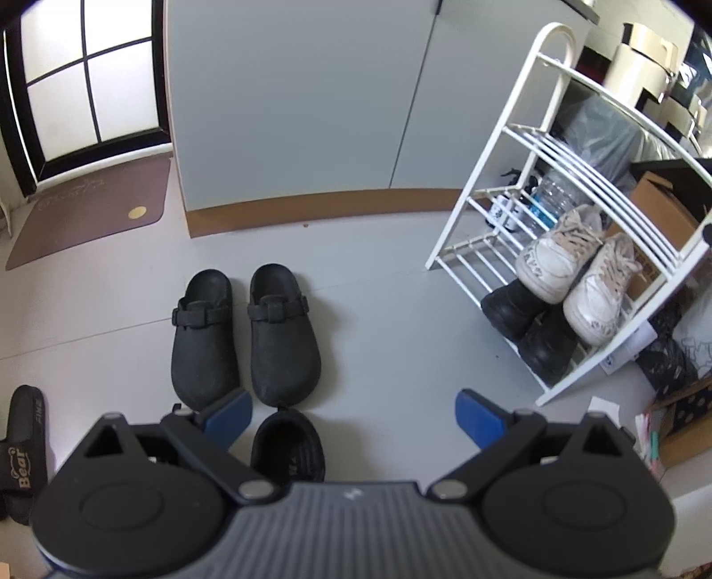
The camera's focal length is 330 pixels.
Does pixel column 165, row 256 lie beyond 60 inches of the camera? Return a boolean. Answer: False
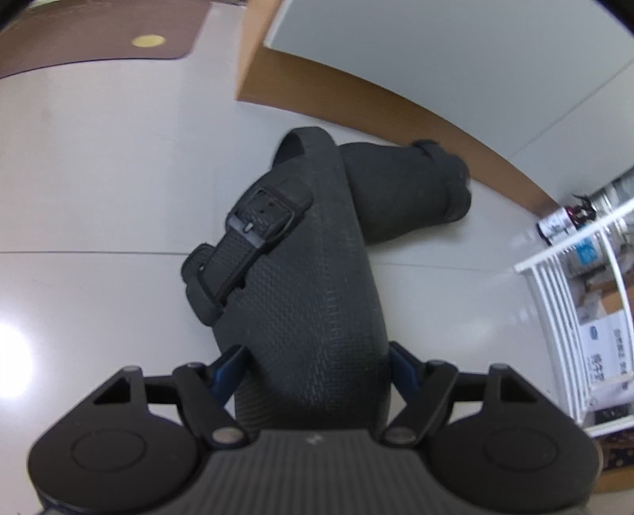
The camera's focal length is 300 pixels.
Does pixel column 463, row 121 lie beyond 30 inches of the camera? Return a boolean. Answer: False
